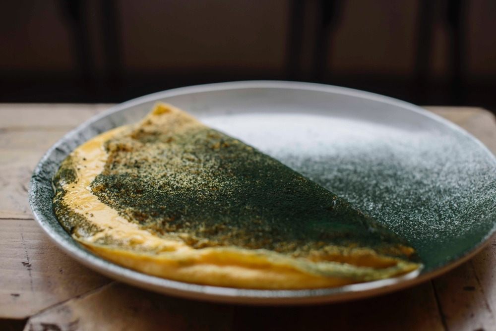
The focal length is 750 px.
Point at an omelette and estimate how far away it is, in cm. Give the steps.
Position in the image: (217, 212)
Edge pixels: (58, 172), (420, 264)
Size in the image = √((420 − 58)² + (264 − 172)²) = 374 px
True size ≈ 19.5 cm
Depth = focal length × true size / size in the image = 750 × 19.5 / 374 = 39.1 cm
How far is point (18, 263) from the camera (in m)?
0.387
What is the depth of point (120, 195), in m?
0.414
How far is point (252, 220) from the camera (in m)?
0.381
